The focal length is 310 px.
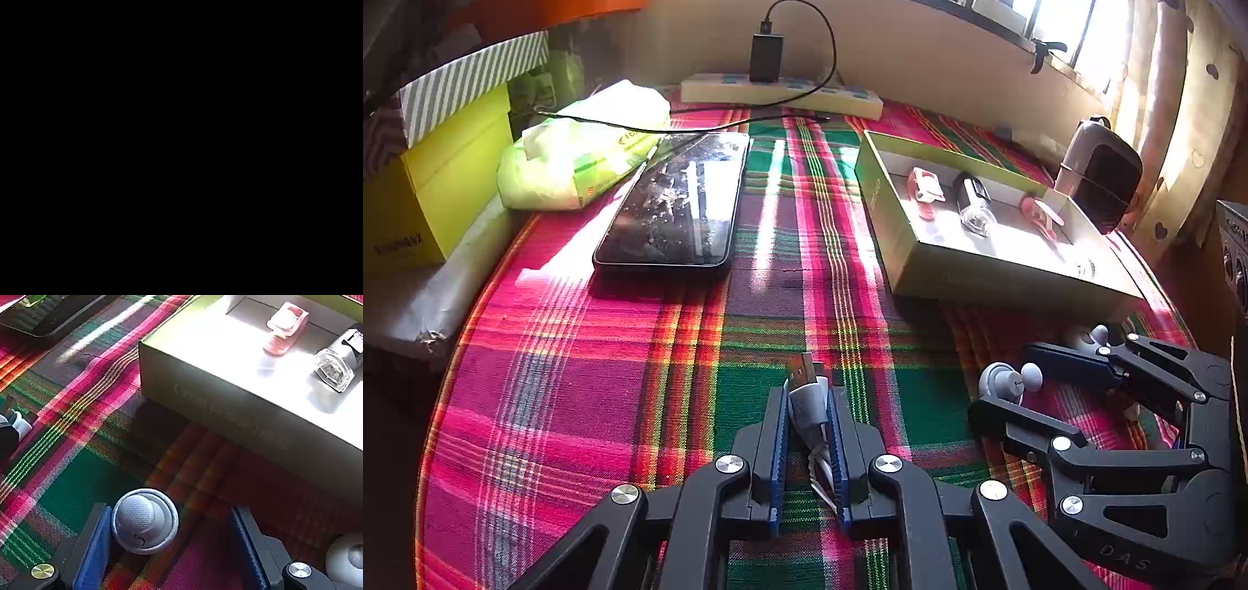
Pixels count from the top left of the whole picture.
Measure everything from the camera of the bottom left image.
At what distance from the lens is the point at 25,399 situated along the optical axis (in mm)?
166

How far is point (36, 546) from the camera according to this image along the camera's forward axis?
117mm

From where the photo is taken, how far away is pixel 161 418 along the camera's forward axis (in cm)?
15.9

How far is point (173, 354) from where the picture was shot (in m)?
0.13

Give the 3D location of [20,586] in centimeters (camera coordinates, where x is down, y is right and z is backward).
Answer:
(3.8, -4.1, -6.6)

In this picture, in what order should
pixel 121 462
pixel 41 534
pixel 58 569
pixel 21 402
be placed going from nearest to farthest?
pixel 58 569 → pixel 41 534 → pixel 121 462 → pixel 21 402

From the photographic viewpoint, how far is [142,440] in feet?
0.49

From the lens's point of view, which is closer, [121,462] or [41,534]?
[41,534]

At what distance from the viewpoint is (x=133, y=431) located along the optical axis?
0.505 ft

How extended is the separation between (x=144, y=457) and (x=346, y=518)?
10.2 cm

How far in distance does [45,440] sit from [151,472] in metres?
0.06

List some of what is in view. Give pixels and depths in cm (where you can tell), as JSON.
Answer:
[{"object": "open shallow box", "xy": [330, 419]}, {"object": "pink clip", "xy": [288, 329], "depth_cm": 17.8}, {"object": "clear-and-black cylinder", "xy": [343, 359]}]

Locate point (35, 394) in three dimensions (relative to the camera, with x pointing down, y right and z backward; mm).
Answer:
(-29, -87, -168)

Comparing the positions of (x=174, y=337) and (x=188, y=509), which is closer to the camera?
(x=188, y=509)

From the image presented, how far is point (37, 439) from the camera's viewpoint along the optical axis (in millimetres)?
149

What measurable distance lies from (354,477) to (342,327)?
0.15 meters

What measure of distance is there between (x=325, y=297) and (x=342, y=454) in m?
0.15

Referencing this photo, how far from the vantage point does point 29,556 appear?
11.4cm
